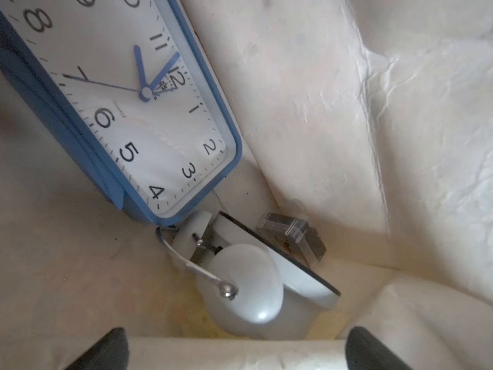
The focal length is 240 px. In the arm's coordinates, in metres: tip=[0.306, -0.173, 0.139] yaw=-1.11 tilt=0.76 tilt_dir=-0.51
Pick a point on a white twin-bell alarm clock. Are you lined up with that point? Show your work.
White twin-bell alarm clock: at (245, 287)
Going straight down, the gripper lands at: (146, 267)
Gap right in the image ≈ 0.025 m
Gap up in the image ≈ 0.006 m (measured in the arm's xy plane; from this camera angle, the point appears below the landing spot)
Image right, in the arm's axes = (cos(yaw), sin(yaw)) = (cos(-1.11), sin(-1.11)) = (0.445, -0.896)
Image up, in the arm's axes = (-sin(yaw), cos(yaw)) = (0.896, 0.445)
Move = gap right · image right + gap up · image up = 0.025 · (0.445, -0.896) + 0.006 · (0.896, 0.445) = (0.017, -0.020) m
Goal = tip + move = (0.306, -0.173) + (0.017, -0.020) = (0.323, -0.193) m
Distance to move = √(0.017² + (-0.020)²) = 0.026 m
Lined up (within 0.02 m)? 0.026 ≥ 0.02, so no
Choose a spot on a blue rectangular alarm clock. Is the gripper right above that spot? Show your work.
Blue rectangular alarm clock: at (129, 109)
Going straight down, the gripper lands at: (146, 267)
Gap right in the image ≈ -0.016 m
Gap up in the image ≈ 0.105 m
Image right, in the arm's axes = (cos(yaw), sin(yaw)) = (cos(-1.11), sin(-1.11)) = (0.445, -0.896)
Image up, in the arm's axes = (-sin(yaw), cos(yaw)) = (0.896, 0.445)
Move = gap right · image right + gap up · image up = -0.016 · (0.445, -0.896) + 0.105 · (0.896, 0.445) = (0.087, 0.061) m
Goal = tip + move = (0.306, -0.173) + (0.087, 0.061) = (0.393, -0.112) m
Distance to move = √(0.087² + 0.061²) = 0.106 m
Lined up (within 0.02 m)? 0.106 ≥ 0.02, so no
